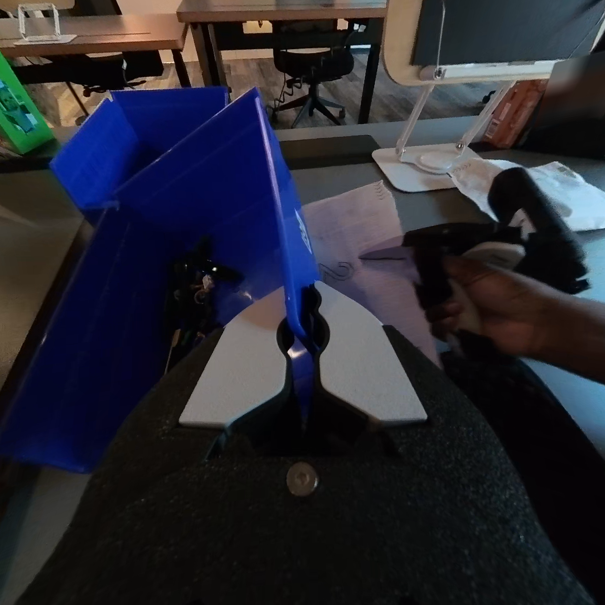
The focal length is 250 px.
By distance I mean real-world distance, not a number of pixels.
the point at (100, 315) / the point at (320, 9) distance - 1744 mm
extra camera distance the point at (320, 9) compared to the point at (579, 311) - 1029 mm
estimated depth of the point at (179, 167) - 292 mm
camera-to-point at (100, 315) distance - 216 mm
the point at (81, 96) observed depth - 2389 mm
